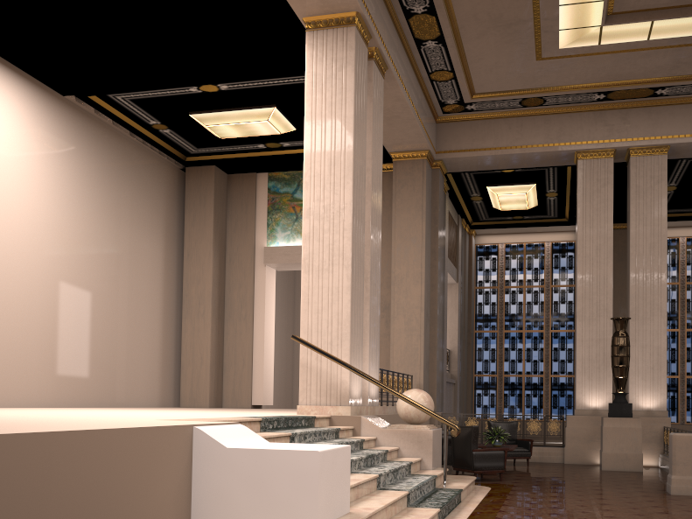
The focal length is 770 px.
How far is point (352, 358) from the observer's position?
10.3 metres

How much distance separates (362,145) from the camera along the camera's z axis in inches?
437

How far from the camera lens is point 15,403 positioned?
12052 millimetres

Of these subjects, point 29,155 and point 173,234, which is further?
point 173,234

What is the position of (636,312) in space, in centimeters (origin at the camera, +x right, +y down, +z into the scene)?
(579, 104, 1533)

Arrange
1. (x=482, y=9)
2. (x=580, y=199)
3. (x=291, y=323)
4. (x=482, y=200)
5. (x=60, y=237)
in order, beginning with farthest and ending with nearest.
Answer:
1. (x=291, y=323)
2. (x=482, y=200)
3. (x=580, y=199)
4. (x=60, y=237)
5. (x=482, y=9)

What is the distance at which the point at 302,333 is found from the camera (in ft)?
33.9

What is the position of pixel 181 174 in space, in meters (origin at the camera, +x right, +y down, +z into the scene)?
(-3.73, -1.89, 18.02)

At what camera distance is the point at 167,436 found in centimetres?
493

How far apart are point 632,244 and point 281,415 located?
9240 mm

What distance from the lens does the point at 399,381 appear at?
14102mm

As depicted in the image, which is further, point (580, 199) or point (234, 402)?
point (234, 402)

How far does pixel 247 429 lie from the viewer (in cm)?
598

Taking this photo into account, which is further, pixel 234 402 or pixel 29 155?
pixel 234 402

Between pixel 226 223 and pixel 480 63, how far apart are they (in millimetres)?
6790

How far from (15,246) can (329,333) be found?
18.3 ft

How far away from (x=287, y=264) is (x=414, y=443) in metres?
8.56

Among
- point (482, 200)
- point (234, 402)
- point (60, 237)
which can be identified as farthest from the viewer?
point (482, 200)

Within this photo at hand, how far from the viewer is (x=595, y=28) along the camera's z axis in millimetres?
13249

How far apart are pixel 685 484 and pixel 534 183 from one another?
10.3 m

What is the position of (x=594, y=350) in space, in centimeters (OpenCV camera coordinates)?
(501, 182, 1540)

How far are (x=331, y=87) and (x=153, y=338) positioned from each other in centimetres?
779

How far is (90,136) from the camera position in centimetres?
1465
